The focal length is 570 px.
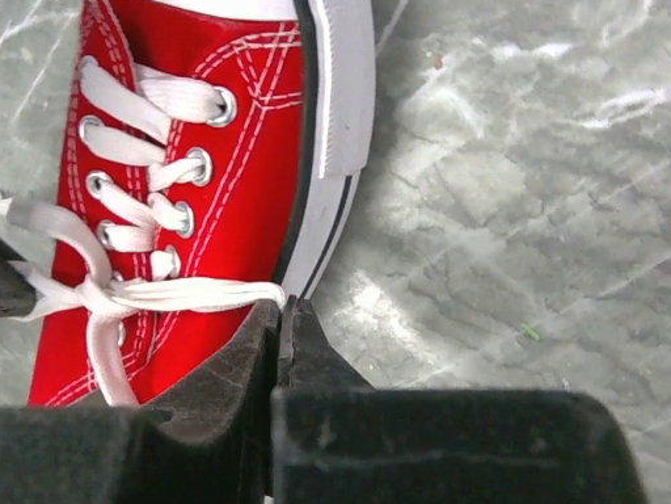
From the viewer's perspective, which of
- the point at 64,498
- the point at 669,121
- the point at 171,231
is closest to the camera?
the point at 64,498

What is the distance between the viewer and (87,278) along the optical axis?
0.17 metres

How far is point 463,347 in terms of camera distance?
16.3cm

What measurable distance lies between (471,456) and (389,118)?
13.9 cm

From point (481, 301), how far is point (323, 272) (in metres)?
0.05

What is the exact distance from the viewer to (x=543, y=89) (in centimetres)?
14.3

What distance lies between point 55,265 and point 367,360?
0.345 ft

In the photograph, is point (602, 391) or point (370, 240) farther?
point (370, 240)

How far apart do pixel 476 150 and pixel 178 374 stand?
101 millimetres

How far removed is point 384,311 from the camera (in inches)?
6.79

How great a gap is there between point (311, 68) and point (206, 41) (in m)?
0.03

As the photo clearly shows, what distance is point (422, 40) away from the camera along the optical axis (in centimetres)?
15.4

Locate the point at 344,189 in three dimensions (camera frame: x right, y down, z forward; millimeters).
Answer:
(2, -17, 156)

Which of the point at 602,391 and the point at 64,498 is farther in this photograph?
the point at 602,391

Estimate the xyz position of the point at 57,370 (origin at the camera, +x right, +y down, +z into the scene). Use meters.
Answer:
(-0.091, 0.039, 0.182)

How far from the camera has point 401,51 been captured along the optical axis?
0.517ft

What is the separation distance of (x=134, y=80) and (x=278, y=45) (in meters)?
0.04

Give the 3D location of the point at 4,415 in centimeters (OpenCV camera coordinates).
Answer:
(-1.9, 1.0, 3.2)

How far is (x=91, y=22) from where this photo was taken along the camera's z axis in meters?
0.15

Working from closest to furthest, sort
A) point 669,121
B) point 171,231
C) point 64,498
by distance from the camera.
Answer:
point 64,498 → point 669,121 → point 171,231

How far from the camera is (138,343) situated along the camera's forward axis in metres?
0.16

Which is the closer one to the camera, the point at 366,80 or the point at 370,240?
the point at 366,80

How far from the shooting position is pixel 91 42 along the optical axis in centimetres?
15.2
